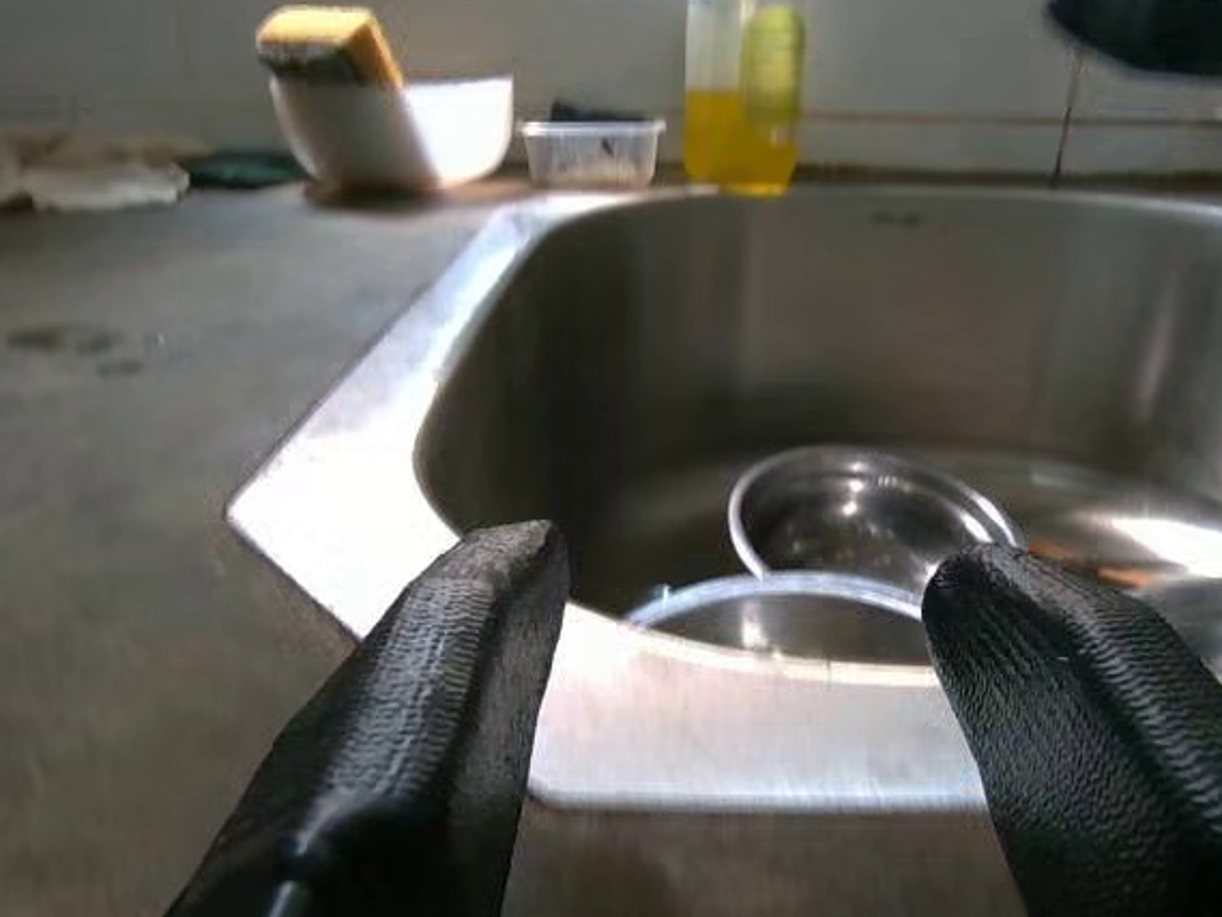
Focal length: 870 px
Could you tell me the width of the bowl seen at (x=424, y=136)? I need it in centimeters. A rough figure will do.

5 centimeters

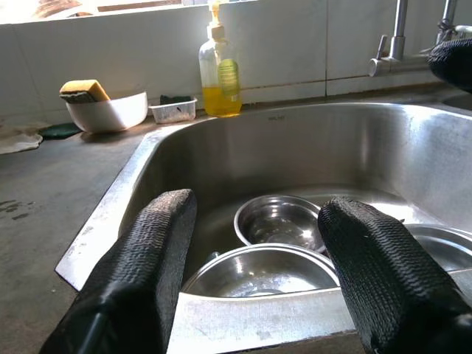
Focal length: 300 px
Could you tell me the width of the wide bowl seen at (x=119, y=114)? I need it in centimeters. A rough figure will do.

5 centimeters

